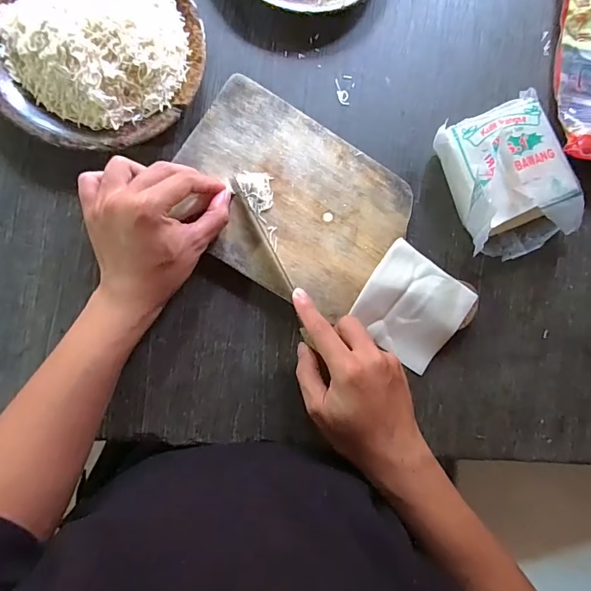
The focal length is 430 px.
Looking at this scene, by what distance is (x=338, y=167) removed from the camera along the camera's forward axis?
1.320ft

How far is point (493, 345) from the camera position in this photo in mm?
431

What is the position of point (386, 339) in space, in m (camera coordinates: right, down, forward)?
(0.091, 0.042, 0.414)

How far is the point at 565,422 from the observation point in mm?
431

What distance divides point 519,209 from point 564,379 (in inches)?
7.39

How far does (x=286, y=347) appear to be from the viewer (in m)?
0.414

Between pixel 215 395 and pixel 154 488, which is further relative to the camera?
pixel 215 395

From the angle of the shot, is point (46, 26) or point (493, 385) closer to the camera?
point (46, 26)

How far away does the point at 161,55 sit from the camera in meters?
0.368

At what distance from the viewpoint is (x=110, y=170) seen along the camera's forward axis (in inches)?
13.90

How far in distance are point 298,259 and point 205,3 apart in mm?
264

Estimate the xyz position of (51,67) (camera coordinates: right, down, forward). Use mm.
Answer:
(-196, -186, 356)

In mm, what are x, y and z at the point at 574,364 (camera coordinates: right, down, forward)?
(295, 72, 432)

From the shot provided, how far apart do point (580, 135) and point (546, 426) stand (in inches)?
11.89

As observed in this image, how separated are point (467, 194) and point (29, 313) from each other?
16.05 inches

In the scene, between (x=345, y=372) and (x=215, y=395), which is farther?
(x=215, y=395)

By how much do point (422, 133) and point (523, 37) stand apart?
0.536 ft

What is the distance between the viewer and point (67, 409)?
329 millimetres

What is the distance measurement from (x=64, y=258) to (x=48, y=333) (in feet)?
0.221

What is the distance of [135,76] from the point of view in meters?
0.369

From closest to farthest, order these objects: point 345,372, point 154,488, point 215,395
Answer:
point 345,372
point 154,488
point 215,395

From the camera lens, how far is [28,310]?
1.302ft

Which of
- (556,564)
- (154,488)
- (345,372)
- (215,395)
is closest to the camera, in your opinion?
(345,372)
